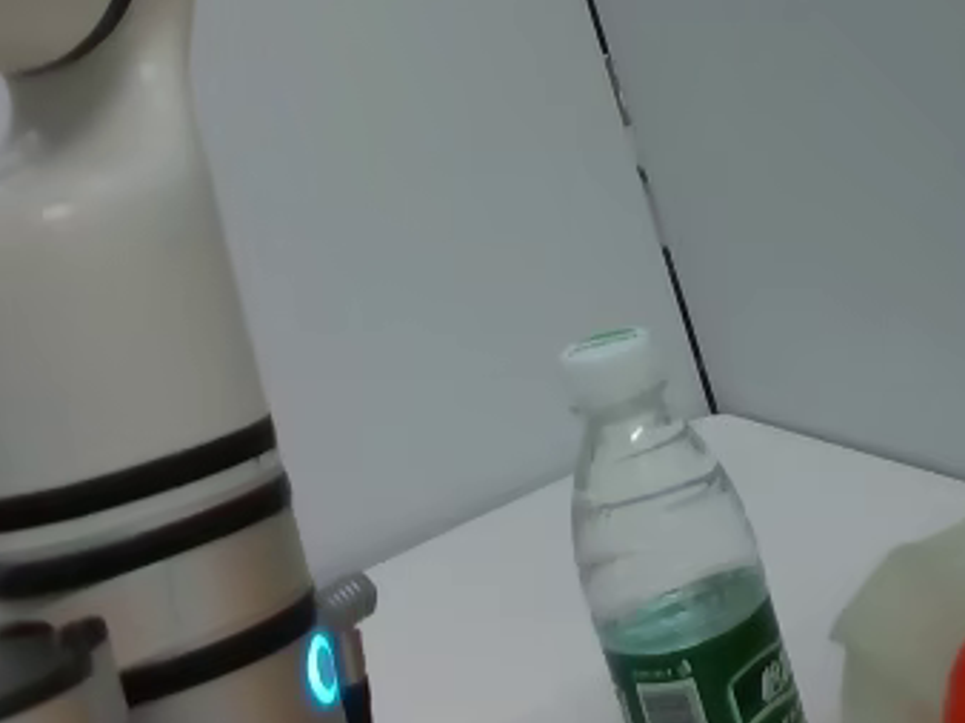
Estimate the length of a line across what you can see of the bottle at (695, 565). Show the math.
Real span ≈ 5.9 cm
Opposite edges: (586, 597), (756, 548)
Apparent span = √((756 − 586)² + (597 − 548)²) = 177 px
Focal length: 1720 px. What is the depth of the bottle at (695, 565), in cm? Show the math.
Depth = focal length × real span ÷ apparent span = 1720 × 5.9 ÷ 177 = 57.3 cm
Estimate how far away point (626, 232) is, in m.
1.048
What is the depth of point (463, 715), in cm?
75.6
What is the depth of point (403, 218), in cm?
98.6
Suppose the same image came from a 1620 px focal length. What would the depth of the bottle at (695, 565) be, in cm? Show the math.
Depth = focal length × real span ÷ apparent span = 1620 × 5.9 ÷ 177 = 54.0 cm
